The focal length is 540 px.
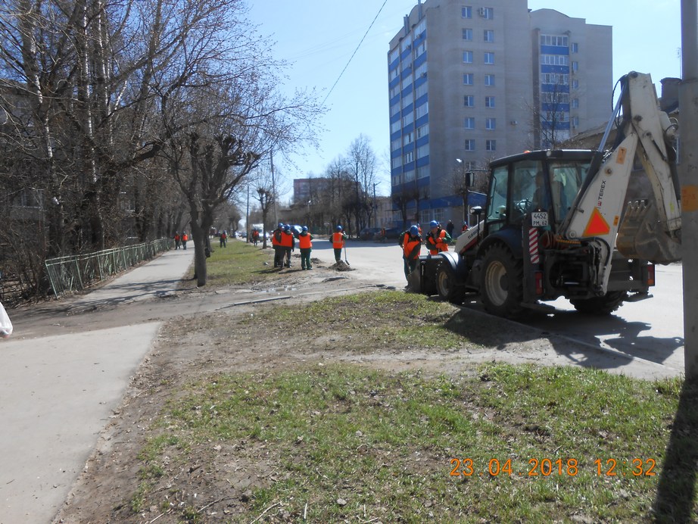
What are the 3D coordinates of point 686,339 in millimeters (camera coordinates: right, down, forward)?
(2945, 677, 4758)

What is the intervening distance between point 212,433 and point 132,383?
2646 mm

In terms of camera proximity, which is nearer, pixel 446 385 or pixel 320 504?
pixel 320 504

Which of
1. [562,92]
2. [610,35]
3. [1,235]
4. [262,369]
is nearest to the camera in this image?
[262,369]

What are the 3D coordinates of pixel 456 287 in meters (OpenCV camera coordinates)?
(2.09, 0.50, 10.64)

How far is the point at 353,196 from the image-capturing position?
75312 millimetres

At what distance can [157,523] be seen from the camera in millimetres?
3410

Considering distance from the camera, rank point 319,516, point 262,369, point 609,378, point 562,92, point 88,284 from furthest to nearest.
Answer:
point 562,92 → point 88,284 → point 262,369 → point 609,378 → point 319,516

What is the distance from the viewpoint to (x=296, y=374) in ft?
20.6

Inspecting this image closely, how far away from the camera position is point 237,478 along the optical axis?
381cm

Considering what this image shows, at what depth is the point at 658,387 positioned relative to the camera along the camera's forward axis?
4699 millimetres

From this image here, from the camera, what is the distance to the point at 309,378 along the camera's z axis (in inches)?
238

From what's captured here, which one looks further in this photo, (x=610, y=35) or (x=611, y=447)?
(x=610, y=35)

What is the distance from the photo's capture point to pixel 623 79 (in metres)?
7.09

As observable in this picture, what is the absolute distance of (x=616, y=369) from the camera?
5.75m

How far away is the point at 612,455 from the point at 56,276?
54.0ft

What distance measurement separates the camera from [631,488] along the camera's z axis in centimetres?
325

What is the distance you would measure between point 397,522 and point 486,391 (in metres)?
2.13

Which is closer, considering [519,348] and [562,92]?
[519,348]

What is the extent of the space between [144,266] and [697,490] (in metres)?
31.3

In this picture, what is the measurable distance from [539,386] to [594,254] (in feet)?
10.5

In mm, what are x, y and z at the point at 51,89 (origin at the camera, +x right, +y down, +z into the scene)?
(-8183, -4743, 15008)

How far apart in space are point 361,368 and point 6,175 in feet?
41.6
